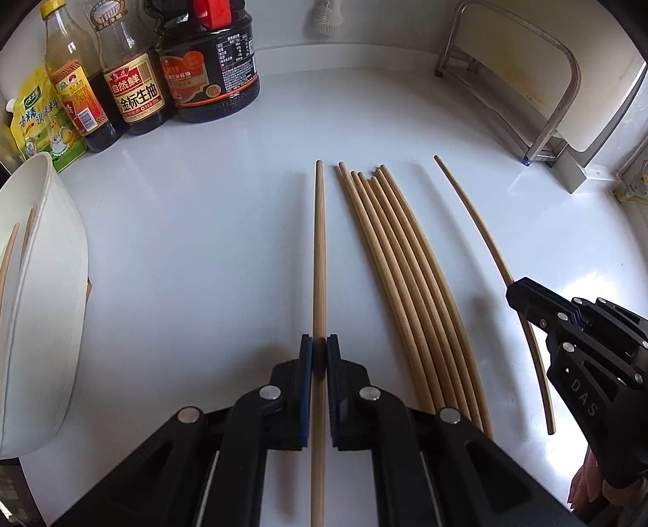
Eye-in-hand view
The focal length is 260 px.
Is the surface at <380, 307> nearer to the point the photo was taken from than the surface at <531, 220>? Yes
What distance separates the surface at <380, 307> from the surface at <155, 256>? Approx. 15.7 cm
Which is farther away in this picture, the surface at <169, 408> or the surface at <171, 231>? The surface at <171, 231>
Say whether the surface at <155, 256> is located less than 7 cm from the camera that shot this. No
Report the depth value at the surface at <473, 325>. Approx. 14.8 cm
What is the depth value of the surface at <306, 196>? Approx. 18.4 cm
